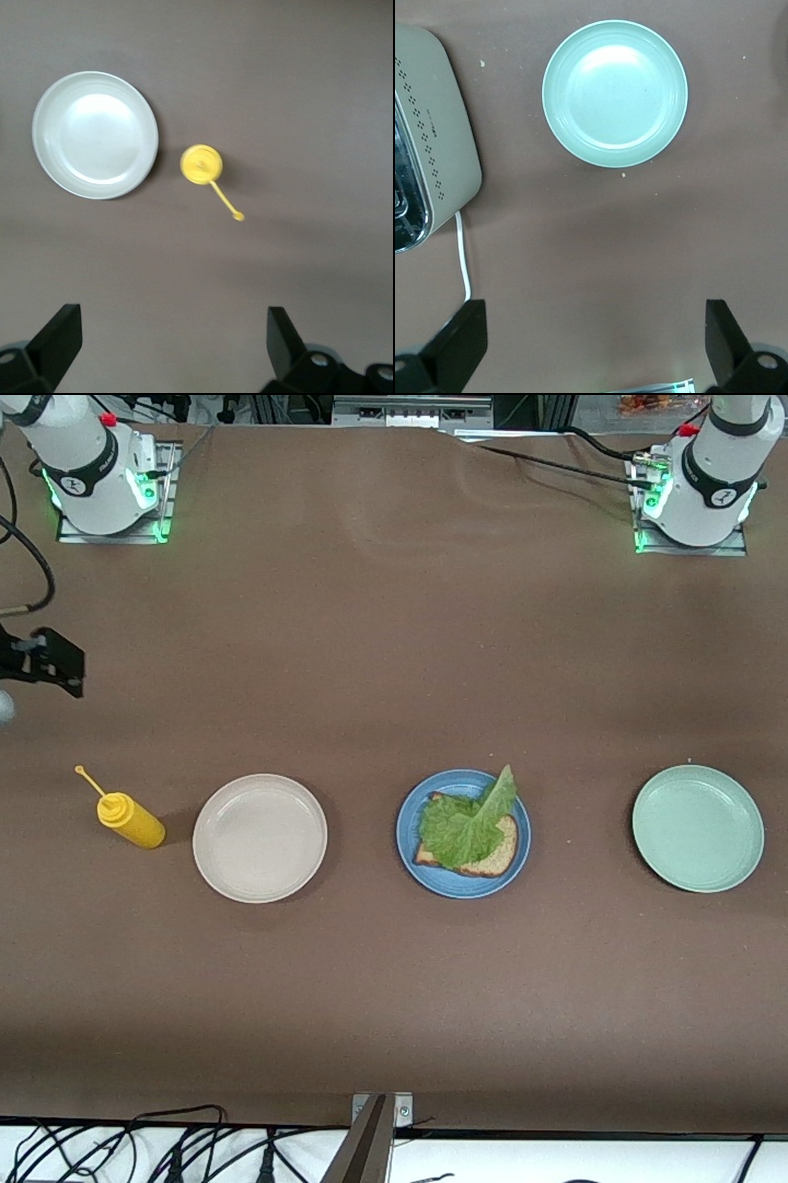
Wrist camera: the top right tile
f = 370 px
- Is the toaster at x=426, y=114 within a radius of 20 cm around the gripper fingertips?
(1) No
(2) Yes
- (1) No
